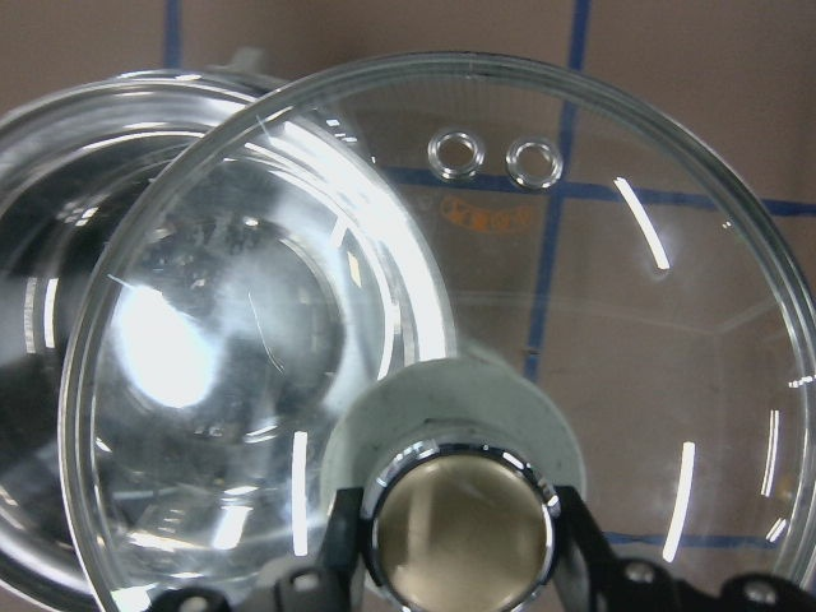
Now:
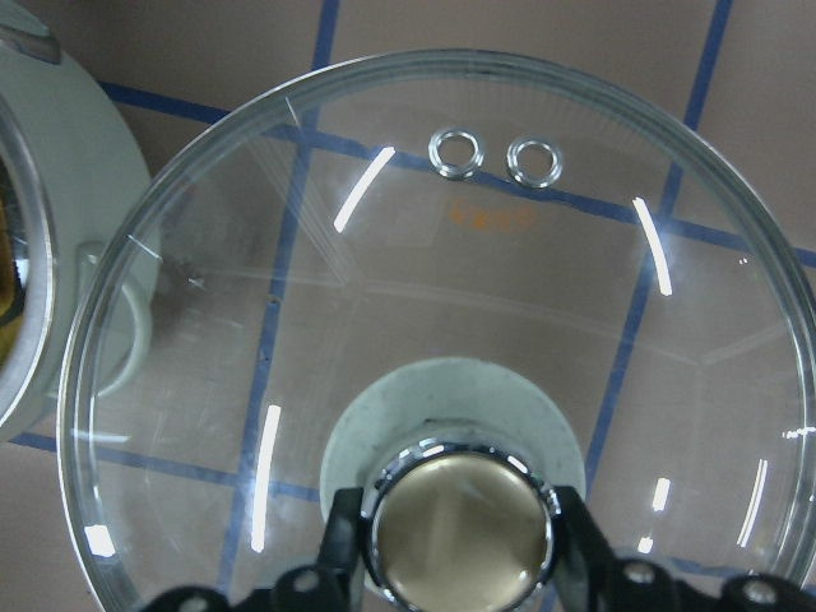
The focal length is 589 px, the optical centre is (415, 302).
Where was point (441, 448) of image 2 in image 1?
moved
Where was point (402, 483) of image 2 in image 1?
moved
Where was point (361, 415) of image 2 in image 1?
moved
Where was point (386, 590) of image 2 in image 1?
moved
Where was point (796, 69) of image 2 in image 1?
out of view
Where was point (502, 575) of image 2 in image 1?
moved
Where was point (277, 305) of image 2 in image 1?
[534, 354]
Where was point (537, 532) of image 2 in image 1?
moved
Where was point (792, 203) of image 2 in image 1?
out of view
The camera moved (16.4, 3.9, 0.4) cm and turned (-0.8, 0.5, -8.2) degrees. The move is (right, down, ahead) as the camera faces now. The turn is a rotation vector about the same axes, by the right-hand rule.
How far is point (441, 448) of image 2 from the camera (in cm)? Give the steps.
Same point in image 1: it moved, so can't triangulate
Depth ≈ 13.7 cm
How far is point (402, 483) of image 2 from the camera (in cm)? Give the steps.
Same point in image 1: it moved, so can't triangulate
Depth ≈ 13.4 cm
